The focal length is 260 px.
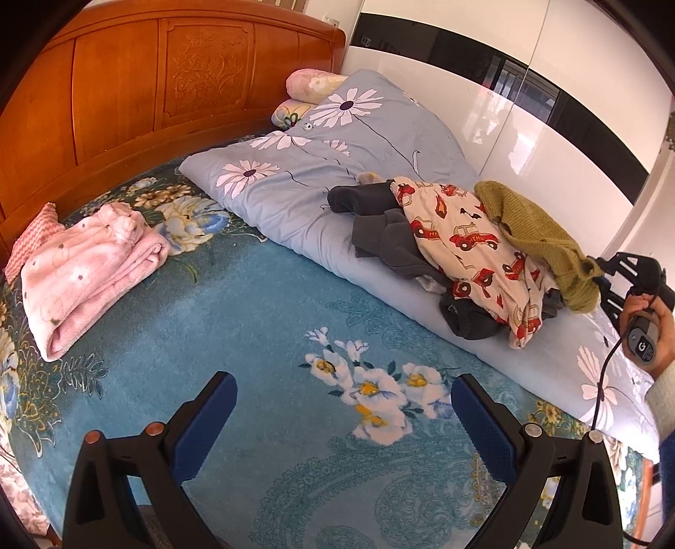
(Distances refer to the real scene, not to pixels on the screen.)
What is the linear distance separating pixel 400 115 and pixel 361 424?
2.998ft

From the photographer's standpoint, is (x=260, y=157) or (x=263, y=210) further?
(x=260, y=157)

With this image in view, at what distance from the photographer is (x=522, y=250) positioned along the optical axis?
14.34 inches

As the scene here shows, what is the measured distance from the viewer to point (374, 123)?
708 mm

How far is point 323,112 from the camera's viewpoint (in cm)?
71.9

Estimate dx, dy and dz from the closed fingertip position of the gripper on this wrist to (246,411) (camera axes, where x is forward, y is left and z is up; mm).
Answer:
(144, 114, -103)

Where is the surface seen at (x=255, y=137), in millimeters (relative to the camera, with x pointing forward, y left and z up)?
(858, 346, 641)

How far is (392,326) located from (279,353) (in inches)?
7.33

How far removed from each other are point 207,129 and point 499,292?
3.225 feet

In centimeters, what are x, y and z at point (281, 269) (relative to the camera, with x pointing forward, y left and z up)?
(43.7, 10.4, 4.6)

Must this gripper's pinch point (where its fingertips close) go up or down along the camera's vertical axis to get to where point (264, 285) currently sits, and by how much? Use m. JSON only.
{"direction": "up", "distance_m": 0.053}

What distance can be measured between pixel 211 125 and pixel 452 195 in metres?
0.83

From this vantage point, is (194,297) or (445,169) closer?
(194,297)

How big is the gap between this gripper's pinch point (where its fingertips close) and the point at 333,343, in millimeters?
243

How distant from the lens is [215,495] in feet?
0.64

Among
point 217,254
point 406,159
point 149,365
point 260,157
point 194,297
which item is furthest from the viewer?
point 406,159

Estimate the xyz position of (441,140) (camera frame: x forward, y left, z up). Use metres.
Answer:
(0.845, -0.400, 0.625)

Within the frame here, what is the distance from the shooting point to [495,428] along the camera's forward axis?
7.0 centimetres

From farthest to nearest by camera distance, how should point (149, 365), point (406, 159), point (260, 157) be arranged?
point (406, 159), point (260, 157), point (149, 365)

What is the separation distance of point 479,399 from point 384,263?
357mm

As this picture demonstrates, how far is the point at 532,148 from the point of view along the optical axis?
3.330 ft

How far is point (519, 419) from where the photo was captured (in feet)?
1.09

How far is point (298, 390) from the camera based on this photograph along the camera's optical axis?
0.31 meters

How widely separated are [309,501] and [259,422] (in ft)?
0.36

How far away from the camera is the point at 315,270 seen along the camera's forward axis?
45.4 centimetres

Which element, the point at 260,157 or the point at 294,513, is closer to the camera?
the point at 294,513

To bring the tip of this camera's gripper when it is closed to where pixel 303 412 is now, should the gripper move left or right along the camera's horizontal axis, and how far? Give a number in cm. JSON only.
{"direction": "left", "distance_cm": 4.7}
